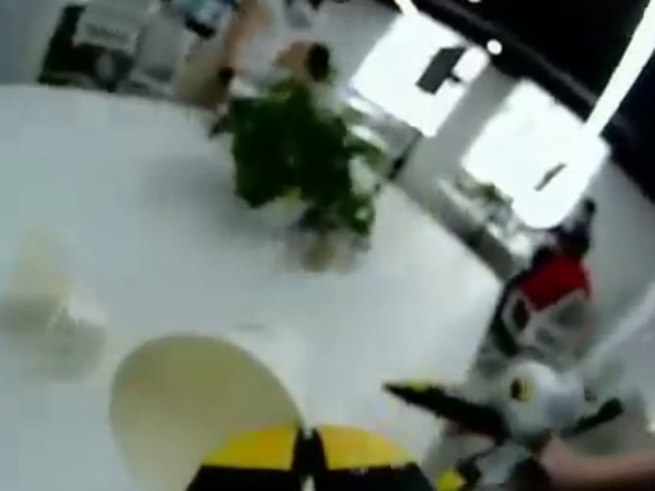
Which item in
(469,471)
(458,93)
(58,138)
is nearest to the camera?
(469,471)

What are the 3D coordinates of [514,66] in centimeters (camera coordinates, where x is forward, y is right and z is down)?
(479.9, 269.8, -255.4)

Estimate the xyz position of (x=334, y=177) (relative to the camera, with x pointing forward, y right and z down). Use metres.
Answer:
(0.767, 0.014, -0.132)

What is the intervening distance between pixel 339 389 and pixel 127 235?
0.427 m

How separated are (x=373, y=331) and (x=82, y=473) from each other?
0.617m

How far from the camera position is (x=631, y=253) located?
4.261 metres

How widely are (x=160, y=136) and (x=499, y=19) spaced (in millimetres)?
4841

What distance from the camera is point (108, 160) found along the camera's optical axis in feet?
2.362

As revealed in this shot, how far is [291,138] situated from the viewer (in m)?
0.708

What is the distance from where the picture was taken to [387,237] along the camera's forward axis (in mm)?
1342

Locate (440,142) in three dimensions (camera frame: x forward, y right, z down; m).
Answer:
(5.404, 1.624, -1.475)

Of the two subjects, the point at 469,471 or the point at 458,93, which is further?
the point at 458,93

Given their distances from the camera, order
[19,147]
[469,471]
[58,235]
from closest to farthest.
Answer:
[469,471], [58,235], [19,147]

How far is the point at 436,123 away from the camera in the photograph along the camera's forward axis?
5399 millimetres

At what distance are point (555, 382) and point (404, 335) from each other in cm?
55.1

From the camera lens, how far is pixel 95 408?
34.6 centimetres

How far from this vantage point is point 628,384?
132.68 inches

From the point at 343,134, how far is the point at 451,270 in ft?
2.882

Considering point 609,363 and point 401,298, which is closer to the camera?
point 401,298

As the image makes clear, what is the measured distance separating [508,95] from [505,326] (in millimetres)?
3642

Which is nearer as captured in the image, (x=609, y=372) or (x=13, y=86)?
(x=13, y=86)

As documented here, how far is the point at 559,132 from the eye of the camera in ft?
15.234

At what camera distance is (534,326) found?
8.335 ft
